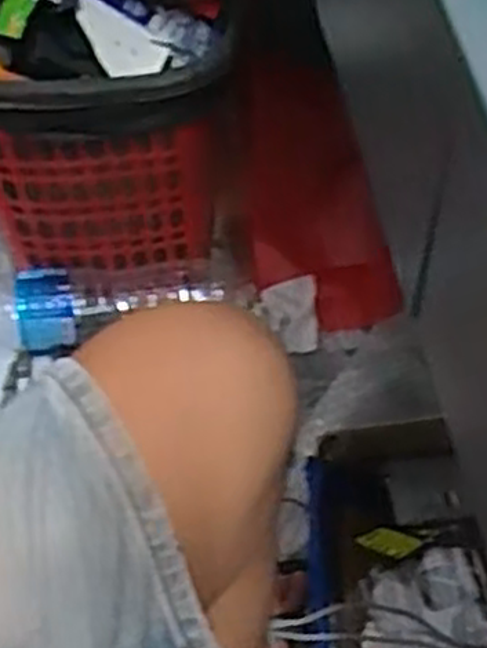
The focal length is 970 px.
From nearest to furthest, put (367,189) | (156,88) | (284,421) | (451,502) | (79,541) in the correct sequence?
1. (79,541)
2. (284,421)
3. (451,502)
4. (156,88)
5. (367,189)

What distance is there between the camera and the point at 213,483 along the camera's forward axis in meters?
0.482

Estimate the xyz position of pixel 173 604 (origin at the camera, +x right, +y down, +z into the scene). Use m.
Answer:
(-0.032, 0.130, 0.447)

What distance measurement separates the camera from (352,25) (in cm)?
85.6

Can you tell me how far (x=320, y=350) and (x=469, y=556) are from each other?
311 millimetres

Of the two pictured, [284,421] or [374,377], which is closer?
[284,421]

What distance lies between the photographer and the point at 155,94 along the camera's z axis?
2.816 feet

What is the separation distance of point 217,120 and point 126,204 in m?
0.153

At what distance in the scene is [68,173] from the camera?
0.949m

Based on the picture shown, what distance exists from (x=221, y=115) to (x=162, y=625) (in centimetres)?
56.0

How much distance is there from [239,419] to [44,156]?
1.712ft

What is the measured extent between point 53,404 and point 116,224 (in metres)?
0.587

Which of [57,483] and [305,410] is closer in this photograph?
[57,483]

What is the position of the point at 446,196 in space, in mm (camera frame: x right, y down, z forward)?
(198, -123, 941)

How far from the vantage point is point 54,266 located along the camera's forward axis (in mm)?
1075

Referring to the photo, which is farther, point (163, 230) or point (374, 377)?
point (163, 230)

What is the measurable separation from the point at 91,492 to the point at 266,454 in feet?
0.324

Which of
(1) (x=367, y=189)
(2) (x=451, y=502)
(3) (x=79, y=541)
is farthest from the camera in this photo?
(1) (x=367, y=189)

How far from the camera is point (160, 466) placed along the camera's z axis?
478 mm

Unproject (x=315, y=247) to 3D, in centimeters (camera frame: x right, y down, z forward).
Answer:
(7.5, -7.9, 101.4)

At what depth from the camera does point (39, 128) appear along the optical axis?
882 millimetres

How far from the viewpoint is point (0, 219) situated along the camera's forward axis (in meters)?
1.030

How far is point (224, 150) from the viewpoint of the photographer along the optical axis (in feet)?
3.094
